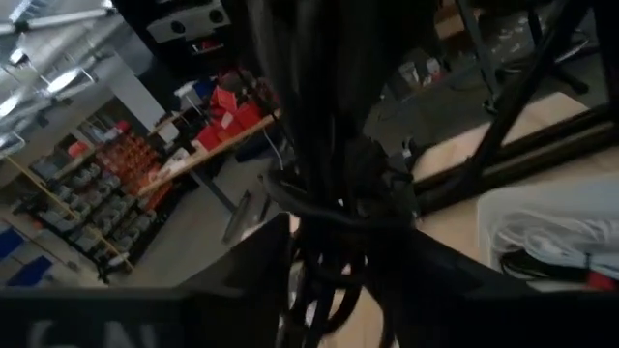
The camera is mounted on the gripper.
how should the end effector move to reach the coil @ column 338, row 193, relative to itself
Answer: Left: 0.002 meters / up: 0.019 meters / back: 0.011 meters
